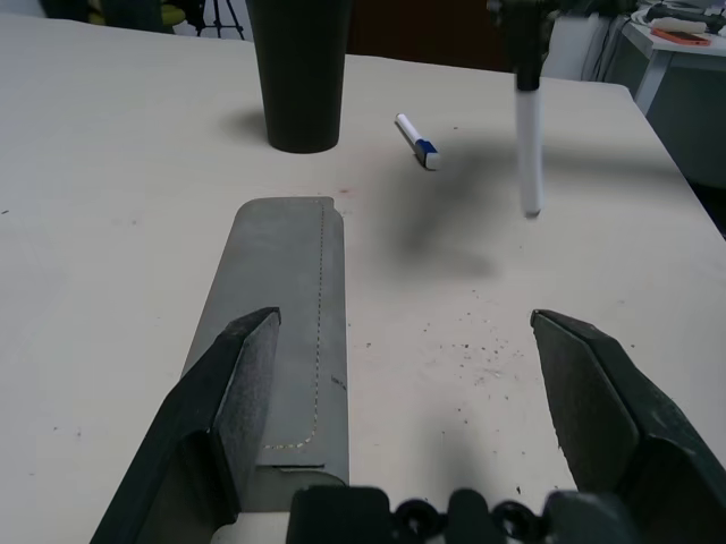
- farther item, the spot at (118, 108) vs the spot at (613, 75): The spot at (613, 75).
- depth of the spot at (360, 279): 9.2 in.
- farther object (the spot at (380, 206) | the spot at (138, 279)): The spot at (380, 206).
